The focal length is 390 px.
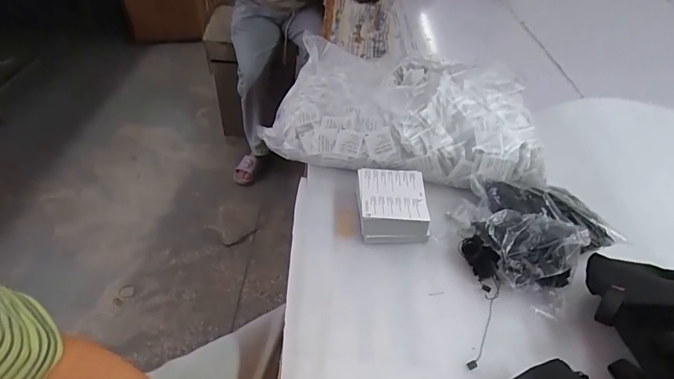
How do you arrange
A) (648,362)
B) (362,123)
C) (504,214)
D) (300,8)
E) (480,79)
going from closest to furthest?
1. (648,362)
2. (504,214)
3. (362,123)
4. (480,79)
5. (300,8)

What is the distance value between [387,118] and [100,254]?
1.382 meters

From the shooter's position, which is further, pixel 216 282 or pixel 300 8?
pixel 300 8

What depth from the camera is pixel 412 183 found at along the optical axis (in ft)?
1.889

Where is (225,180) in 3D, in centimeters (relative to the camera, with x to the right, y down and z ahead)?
(-52.7, -4.1, 185.9)

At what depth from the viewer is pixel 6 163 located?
5.097 ft

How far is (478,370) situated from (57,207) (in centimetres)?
167.7

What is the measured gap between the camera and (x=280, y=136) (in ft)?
2.142

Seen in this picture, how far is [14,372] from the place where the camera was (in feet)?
0.873

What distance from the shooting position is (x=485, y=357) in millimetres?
439

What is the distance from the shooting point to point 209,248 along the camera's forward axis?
1.488m

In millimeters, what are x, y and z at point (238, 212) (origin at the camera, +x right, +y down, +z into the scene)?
(-473, 109, 1885)

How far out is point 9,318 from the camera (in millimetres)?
274

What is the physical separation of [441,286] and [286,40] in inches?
57.84

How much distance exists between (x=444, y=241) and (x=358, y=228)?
4.75 inches

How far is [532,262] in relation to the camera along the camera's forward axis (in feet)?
1.557

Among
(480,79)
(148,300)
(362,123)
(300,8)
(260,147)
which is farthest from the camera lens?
(260,147)

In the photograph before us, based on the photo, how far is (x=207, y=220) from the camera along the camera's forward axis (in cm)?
188.8

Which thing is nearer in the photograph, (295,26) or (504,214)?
(504,214)

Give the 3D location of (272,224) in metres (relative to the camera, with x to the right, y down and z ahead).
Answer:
(-0.286, 0.155, 1.750)

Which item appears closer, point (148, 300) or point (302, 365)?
point (302, 365)

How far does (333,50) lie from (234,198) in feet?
4.015

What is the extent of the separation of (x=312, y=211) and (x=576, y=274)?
0.353m
